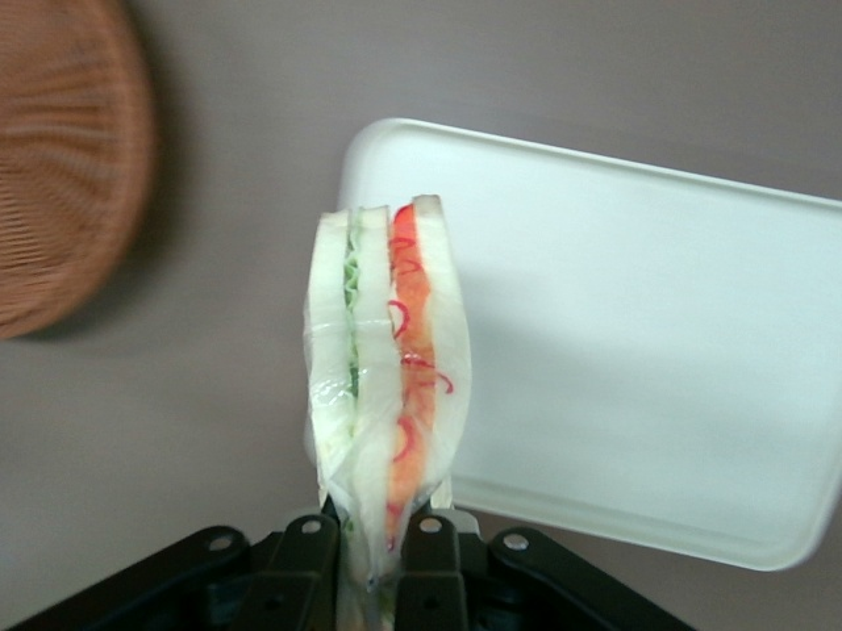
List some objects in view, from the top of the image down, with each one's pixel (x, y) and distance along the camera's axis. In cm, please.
1. brown wicker basket: [76, 129]; 34.8 cm
2. white plastic tray: [657, 352]; 35.6 cm

